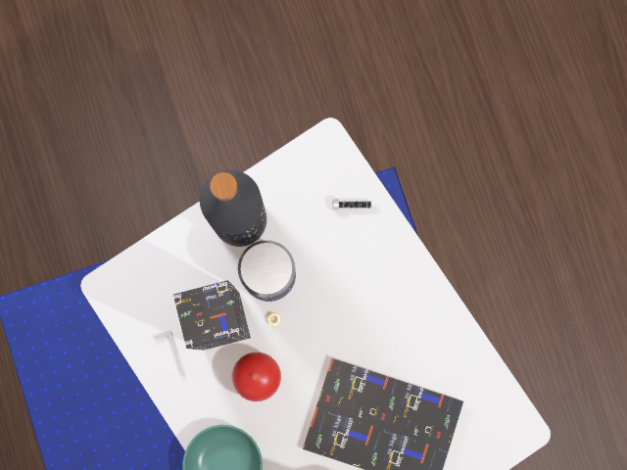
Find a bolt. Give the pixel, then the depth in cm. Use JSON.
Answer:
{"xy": [349, 204], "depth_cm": 153.1}

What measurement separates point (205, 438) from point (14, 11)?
133.5cm

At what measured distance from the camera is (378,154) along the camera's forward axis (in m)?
2.42

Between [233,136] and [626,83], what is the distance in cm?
87.4

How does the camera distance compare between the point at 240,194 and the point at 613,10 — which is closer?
the point at 240,194

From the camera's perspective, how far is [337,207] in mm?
1525

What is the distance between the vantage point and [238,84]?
2.44 metres

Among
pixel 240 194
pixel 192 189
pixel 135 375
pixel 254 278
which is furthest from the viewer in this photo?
pixel 192 189

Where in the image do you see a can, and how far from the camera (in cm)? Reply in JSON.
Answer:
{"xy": [266, 270], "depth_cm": 142.2}

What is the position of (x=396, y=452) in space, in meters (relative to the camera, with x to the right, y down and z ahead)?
(0.112, 0.294, 1.492)

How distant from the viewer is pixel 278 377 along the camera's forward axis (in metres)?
1.47

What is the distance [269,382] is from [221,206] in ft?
0.93

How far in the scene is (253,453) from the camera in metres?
1.49

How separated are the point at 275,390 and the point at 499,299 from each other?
1.02m

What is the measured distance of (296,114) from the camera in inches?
95.70

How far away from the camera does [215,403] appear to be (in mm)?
1511

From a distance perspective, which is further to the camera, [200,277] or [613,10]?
[613,10]

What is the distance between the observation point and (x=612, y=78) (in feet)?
8.02

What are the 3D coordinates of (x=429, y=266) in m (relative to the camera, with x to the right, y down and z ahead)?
(0.161, 0.044, 1.534)
